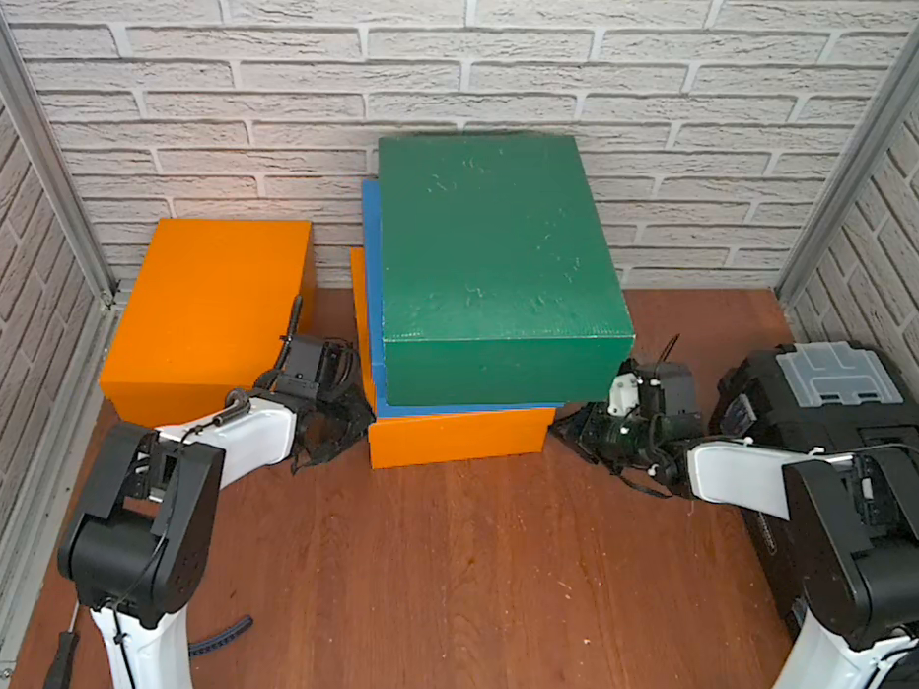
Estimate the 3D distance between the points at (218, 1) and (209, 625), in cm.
77.7
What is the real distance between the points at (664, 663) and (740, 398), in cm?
34.5
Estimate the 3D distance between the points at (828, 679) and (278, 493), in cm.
66.7
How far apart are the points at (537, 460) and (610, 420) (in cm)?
16.2
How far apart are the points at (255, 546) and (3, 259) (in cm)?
51.5
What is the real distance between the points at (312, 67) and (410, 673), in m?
0.789
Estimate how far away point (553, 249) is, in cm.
78.2
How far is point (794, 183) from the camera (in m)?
1.122
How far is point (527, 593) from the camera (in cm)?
90.0
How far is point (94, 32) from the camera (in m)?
0.927
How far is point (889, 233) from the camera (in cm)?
100.7
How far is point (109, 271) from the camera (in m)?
1.232
